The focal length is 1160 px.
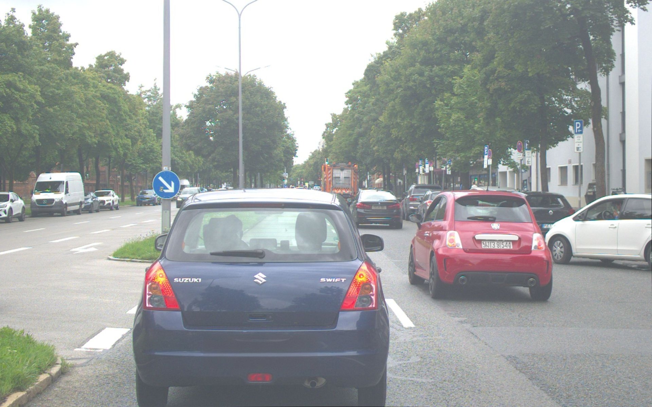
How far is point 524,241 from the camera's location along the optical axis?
14.8m

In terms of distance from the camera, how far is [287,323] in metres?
7.10

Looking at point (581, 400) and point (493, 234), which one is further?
point (493, 234)

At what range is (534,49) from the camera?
33.5 m

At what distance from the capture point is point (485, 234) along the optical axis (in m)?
14.8

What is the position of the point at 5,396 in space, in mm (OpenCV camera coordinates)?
(-2055, 1268, 7509)

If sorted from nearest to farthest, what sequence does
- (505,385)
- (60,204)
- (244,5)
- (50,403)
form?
1. (50,403)
2. (505,385)
3. (244,5)
4. (60,204)

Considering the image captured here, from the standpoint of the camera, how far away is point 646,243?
72.3 feet

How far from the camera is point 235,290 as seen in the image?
7.17 meters

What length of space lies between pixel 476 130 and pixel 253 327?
4477cm

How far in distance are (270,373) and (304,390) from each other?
0.25 m

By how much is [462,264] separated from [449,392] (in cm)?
602

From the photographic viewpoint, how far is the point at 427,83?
57.2 meters

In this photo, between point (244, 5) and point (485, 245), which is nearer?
point (485, 245)

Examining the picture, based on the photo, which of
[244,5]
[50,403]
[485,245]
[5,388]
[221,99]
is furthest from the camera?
[221,99]

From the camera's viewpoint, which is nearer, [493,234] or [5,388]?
[5,388]

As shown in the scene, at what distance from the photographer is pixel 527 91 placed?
3782 cm

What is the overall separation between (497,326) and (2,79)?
4503cm

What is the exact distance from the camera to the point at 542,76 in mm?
37801

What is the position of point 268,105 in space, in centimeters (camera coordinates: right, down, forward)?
(-353, -599, 7451)

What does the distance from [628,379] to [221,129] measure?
216 ft

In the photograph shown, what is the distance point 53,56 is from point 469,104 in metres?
28.3

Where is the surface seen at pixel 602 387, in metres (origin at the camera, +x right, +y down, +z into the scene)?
(2.18, 1.46, 9.07)
